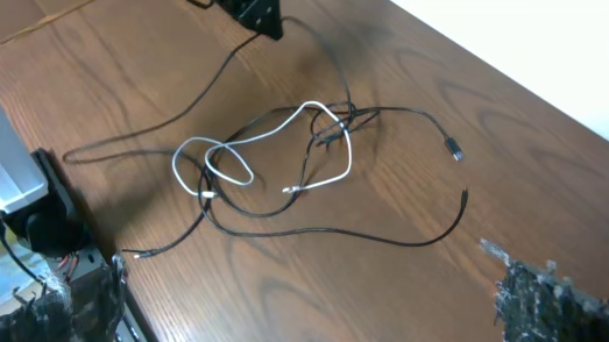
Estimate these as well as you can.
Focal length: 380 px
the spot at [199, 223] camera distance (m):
0.60
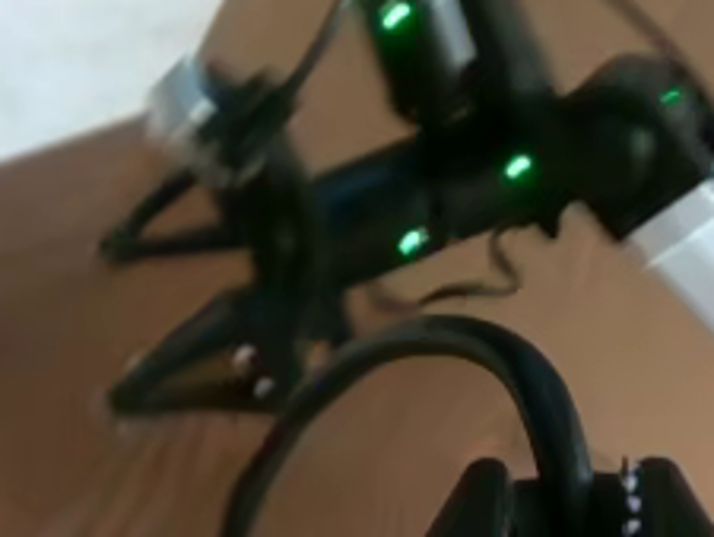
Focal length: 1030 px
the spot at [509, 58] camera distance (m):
0.44
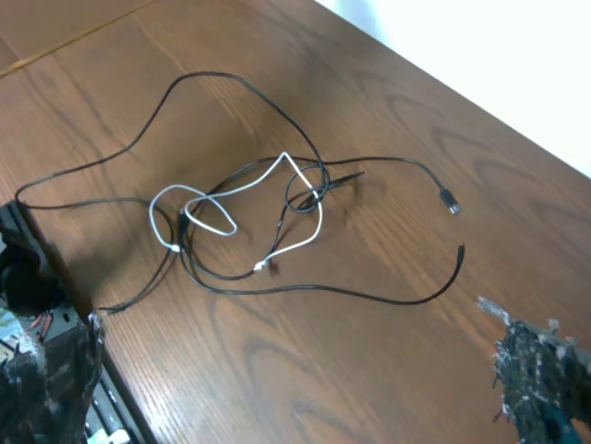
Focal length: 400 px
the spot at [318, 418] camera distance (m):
0.50
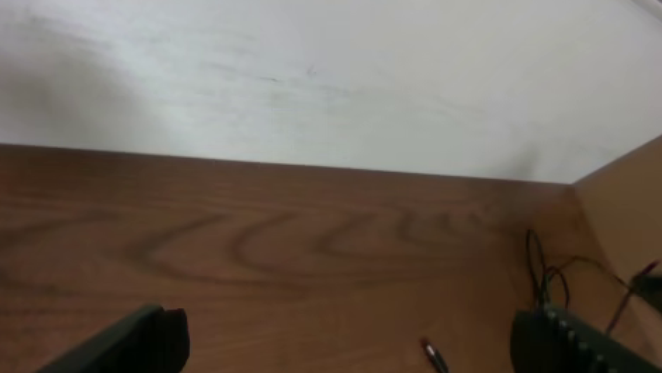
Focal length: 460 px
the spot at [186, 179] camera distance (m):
0.48
